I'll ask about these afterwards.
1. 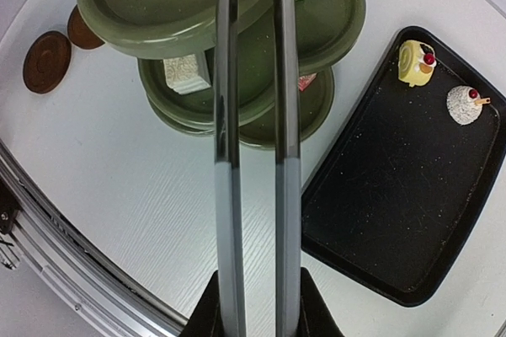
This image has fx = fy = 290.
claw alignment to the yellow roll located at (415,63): Right by 19.6 cm, up by 2.5 cm
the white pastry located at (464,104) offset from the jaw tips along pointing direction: 25.5 cm
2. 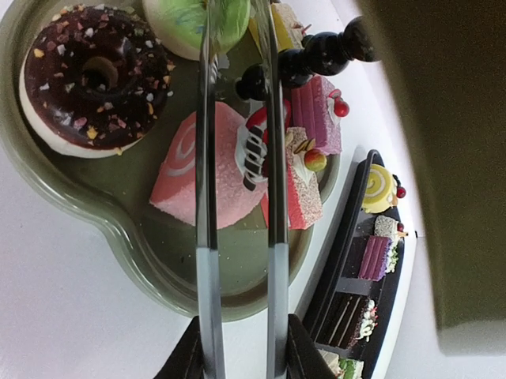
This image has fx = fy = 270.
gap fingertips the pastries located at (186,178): 6.7 cm
